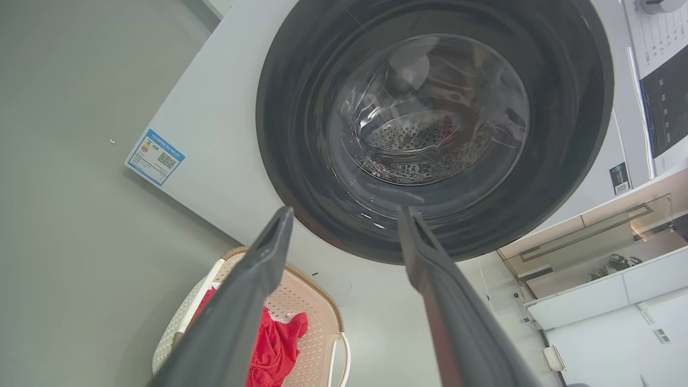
Query: Check: point [140, 356] nearer than 200 mm to camera? Reply YES or NO.
Result: NO
Query: Give the 3D distance separating point [208, 233] and point [105, 102].
Result: 353 mm
Query: 1000 mm: is point [208, 233] farther than that from the camera? Reply YES or NO.
Result: NO
Query: depth of point [105, 102]
Result: 528 mm
Query: What's the depth of point [441, 163] in this frame?
Result: 472 mm
Query: Range to point [561, 45]?
Result: 282 mm
Query: Can you measure point [140, 356] to point [325, 151]?
Result: 437 mm
Query: How far away does point [122, 313] sit from the point where this was shot?
Result: 397 mm
